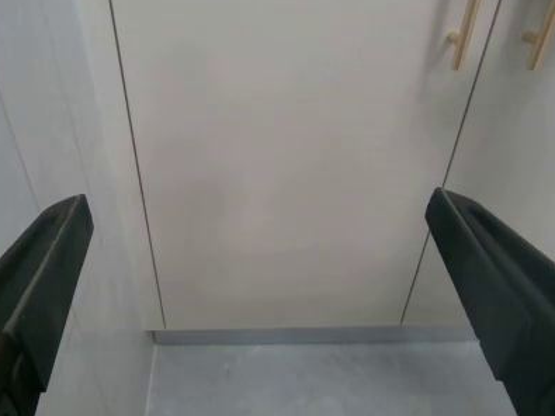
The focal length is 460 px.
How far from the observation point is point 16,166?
0.981 ft

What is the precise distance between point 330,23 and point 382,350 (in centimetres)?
59.2

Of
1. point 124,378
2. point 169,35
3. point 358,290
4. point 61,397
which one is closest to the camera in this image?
point 61,397

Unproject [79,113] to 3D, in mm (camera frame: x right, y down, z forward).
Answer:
(-199, -96, 443)

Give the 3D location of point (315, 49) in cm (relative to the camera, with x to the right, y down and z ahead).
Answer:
(4.0, -17.3, 51.5)

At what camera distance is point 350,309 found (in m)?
0.779

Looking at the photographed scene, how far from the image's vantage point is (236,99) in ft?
1.759

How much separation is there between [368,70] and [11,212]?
0.407 m

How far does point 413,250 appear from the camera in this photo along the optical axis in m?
0.712

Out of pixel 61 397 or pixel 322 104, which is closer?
pixel 61 397

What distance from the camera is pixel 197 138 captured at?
55.9 cm

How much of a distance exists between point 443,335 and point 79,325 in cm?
68.3

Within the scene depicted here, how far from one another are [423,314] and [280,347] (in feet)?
0.844

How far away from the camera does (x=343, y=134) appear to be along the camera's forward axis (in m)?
0.582

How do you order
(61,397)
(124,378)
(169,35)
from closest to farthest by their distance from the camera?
(61,397)
(169,35)
(124,378)

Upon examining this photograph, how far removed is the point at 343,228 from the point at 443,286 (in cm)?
22.6

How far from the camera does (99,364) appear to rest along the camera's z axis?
0.483 m

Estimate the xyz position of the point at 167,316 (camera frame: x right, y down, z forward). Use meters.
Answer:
(-0.185, 0.183, 0.748)

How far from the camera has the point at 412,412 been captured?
769mm

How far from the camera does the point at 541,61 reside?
56.0 centimetres

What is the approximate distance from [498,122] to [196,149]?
1.238 ft

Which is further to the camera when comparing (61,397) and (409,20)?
(409,20)

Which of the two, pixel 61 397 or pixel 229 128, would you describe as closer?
pixel 61 397
